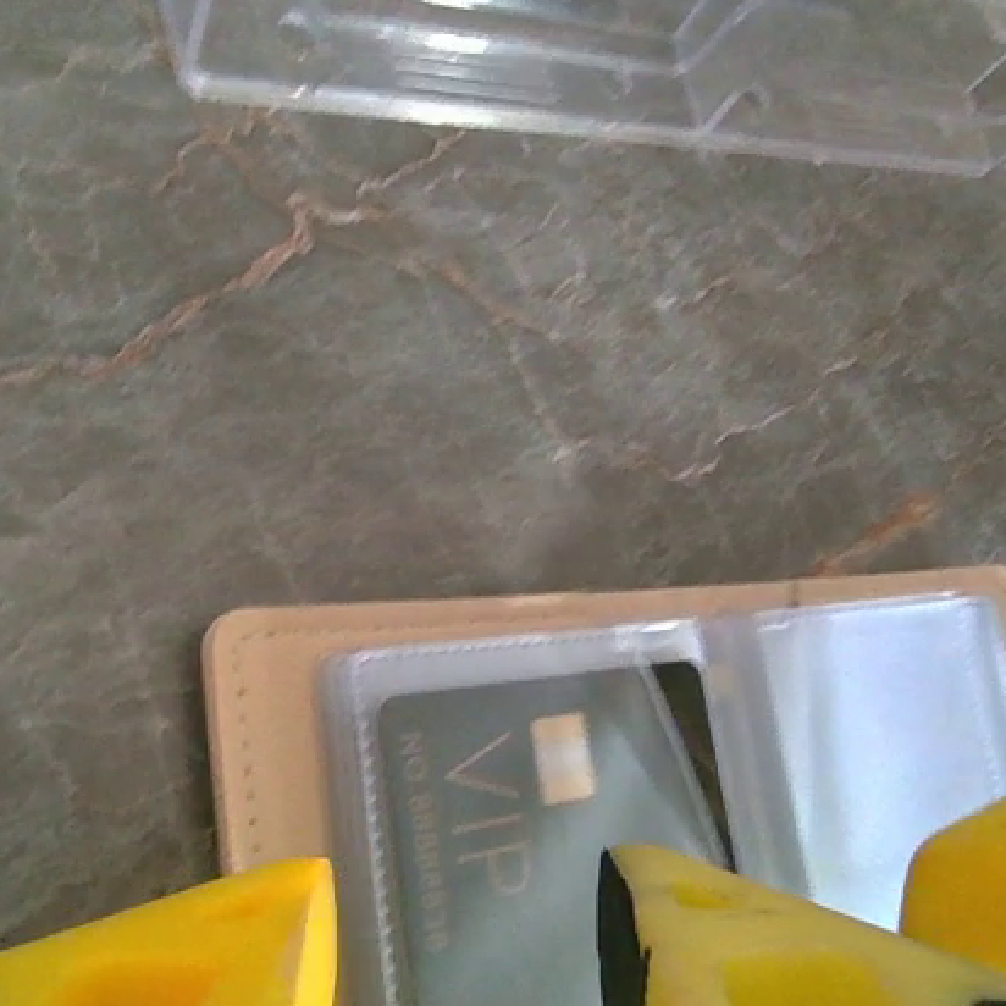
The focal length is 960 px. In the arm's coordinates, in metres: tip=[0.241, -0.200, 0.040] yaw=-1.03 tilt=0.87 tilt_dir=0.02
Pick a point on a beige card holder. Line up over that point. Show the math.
Beige card holder: at (257, 716)
Where the gripper would land: (346, 883)
Gap right in the image: about -0.012 m
Gap up in the image: about 0.021 m
Image right, in the arm's axes = (cos(yaw), sin(yaw)) = (cos(-1.03), sin(-1.03)) = (0.515, -0.857)
Image up, in the arm's axes = (-sin(yaw), cos(yaw)) = (0.857, 0.515)
Move = gap right * image right + gap up * image up = -0.012 * (0.515, -0.857) + 0.021 * (0.857, 0.515) = (0.012, 0.021) m
New position = tip + move = (0.241, -0.200) + (0.012, 0.021) = (0.253, -0.179) m
Distance to move = sqrt(0.012^2 + 0.021^2) = 0.024 m
Lined up already (within 0.02 m)? 0.024 >= 0.02, so no
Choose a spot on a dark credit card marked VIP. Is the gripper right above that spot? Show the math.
Dark credit card marked VIP: at (489, 811)
Where the gripper would land: (346, 883)
Gap right in the image: about 0.020 m
Gap up in the image: about 0.009 m
Image right, in the arm's axes = (cos(yaw), sin(yaw)) = (cos(-1.03), sin(-1.03)) = (0.515, -0.857)
Image up, in the arm's axes = (-sin(yaw), cos(yaw)) = (0.857, 0.515)
Move = gap right * image right + gap up * image up = 0.020 * (0.515, -0.857) + 0.009 * (0.857, 0.515) = (0.018, -0.013) m
New position = tip + move = (0.241, -0.200) + (0.018, -0.013) = (0.259, -0.213) m
Distance to move = sqrt(0.018^2 + (-0.013)^2) = 0.022 m
Lined up (within 0.02 m)? 0.022 >= 0.02, so no
